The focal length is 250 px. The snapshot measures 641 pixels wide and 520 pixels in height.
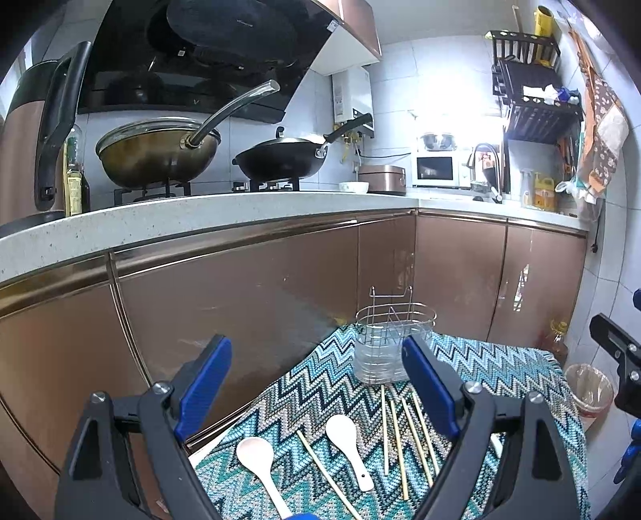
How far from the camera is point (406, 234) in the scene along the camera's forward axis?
99.4 centimetres

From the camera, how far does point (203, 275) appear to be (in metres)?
0.316

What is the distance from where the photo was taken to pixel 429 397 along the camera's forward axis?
0.267ft

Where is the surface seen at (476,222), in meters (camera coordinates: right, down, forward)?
(0.720, -0.215, 0.928)

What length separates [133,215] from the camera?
0.721 feet

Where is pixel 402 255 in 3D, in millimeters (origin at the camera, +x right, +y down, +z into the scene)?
(352, -61, 979)

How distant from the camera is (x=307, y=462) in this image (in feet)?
0.852

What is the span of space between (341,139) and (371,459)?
5.500 ft

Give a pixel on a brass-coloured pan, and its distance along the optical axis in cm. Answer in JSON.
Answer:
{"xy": [156, 154], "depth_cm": 38.1}

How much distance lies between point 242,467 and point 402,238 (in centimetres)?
92.5

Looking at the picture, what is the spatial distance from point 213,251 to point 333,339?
0.370 metres

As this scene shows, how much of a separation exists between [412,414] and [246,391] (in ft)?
0.981

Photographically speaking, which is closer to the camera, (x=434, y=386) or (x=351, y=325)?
(x=434, y=386)

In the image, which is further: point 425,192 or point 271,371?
point 425,192

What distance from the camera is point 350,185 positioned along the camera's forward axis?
53.22 inches

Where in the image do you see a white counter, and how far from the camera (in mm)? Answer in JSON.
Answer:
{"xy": [192, 218], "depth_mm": 285}

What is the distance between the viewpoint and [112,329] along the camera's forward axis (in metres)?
0.215

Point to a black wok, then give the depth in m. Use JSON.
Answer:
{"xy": [283, 158], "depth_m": 0.686}

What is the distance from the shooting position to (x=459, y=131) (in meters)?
1.277

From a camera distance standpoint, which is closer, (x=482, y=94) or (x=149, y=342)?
(x=149, y=342)
